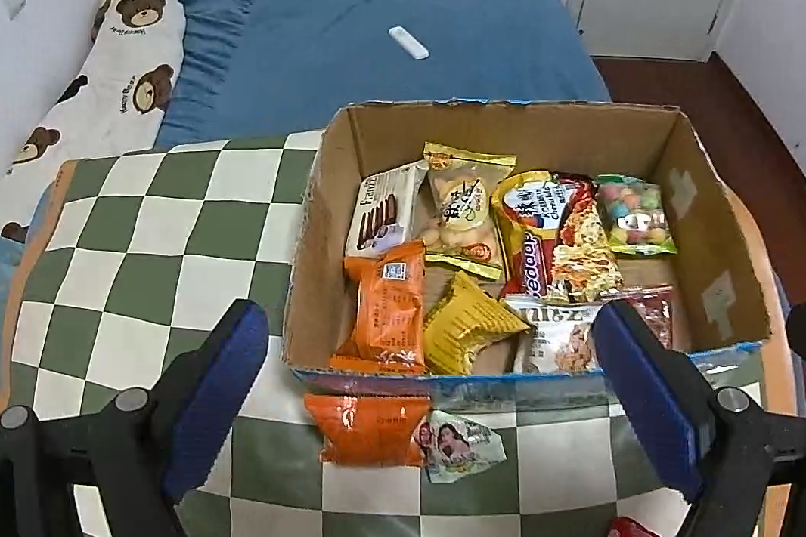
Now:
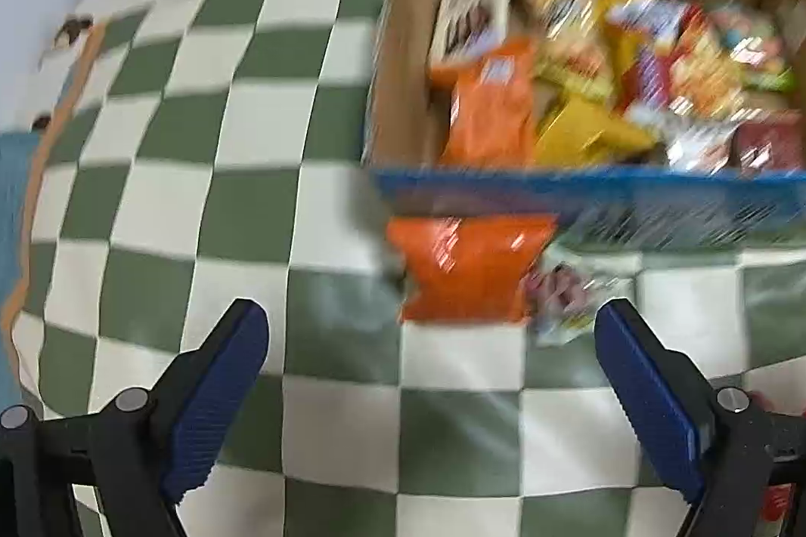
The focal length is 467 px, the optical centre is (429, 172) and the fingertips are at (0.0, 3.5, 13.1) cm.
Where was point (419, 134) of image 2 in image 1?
[336, 315]
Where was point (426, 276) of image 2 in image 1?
[335, 434]
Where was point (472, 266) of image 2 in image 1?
[369, 429]
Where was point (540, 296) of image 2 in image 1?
[430, 446]
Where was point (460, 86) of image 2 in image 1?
[364, 283]
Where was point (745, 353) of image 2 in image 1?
[614, 485]
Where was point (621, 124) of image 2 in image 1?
[501, 309]
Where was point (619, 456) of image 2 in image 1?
out of view
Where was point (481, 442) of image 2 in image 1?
out of view
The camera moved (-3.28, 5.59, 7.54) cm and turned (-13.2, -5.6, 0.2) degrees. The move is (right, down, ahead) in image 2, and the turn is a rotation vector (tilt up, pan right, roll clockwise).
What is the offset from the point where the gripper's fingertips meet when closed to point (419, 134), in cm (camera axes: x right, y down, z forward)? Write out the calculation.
Match in image 1: (336, 315)
Lens distortion: too large to triangulate
Depth ≈ 29.8 cm
Right of the camera = (x − centre x) × depth ÷ focal length = (419 − 429) × 29.8 ÷ 467 = -0.6 cm
Down from the camera = (y − centre y) × depth ÷ focal length = (134 − 172) × 29.8 ÷ 467 = -2.4 cm
From the fingertips = (right, down, depth) − fingertips = (-0.6, -2.4, 29.8) − (0.0, 3.5, 13.1) = (-0.6, -5.9, 16.7) cm
Would the fingertips close on that exact spot? no
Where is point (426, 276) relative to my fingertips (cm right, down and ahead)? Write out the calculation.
Match in image 1: (335, 434)
Lens distortion: too large to triangulate
Depth ≈ 23.4 cm
Right of the camera = (x − centre x) × depth ÷ focal length = (426 − 429) × 23.4 ÷ 467 = -0.2 cm
Down from the camera = (y − centre y) × depth ÷ focal length = (276 − 172) × 23.4 ÷ 467 = 5.2 cm
From the fingertips = (right, down, depth) − fingertips = (-0.2, 5.2, 23.4) − (0.0, 3.5, 13.1) = (-0.2, 1.7, 10.3) cm
Would the fingertips close on that exact spot? no
